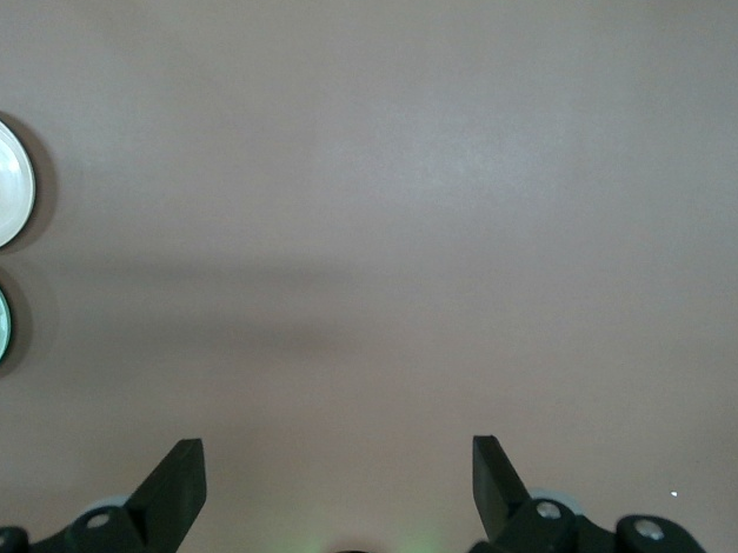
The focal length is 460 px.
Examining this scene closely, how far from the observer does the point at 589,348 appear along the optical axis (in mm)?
658

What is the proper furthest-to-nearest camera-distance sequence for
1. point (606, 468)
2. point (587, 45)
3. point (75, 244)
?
point (606, 468) → point (75, 244) → point (587, 45)

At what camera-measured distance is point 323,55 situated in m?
0.59

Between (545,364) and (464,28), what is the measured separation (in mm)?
476

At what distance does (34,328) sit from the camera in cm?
66.5

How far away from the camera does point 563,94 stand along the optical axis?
0.60m

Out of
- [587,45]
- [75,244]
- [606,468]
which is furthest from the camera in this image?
[606,468]

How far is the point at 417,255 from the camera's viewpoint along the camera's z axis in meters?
0.64

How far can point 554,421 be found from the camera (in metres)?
0.68

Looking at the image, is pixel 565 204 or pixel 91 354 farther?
pixel 91 354

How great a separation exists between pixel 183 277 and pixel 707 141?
0.74 m

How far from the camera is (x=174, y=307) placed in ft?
2.16

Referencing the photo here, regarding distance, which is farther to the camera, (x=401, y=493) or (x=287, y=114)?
(x=401, y=493)

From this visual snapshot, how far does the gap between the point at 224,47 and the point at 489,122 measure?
1.192 feet

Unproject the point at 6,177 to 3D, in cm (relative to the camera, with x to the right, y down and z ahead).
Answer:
(-49.1, -13.5, 61.2)

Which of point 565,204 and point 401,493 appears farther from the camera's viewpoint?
point 401,493

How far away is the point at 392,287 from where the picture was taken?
647 millimetres

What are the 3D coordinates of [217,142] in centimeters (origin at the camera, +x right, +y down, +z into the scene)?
(-20.6, -18.1, 61.5)

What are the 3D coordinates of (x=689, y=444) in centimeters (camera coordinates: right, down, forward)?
(48.5, 25.4, 68.2)

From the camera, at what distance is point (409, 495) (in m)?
0.70

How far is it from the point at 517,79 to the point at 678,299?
1.266 feet

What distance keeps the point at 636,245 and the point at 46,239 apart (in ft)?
2.73

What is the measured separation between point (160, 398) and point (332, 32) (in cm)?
57.5
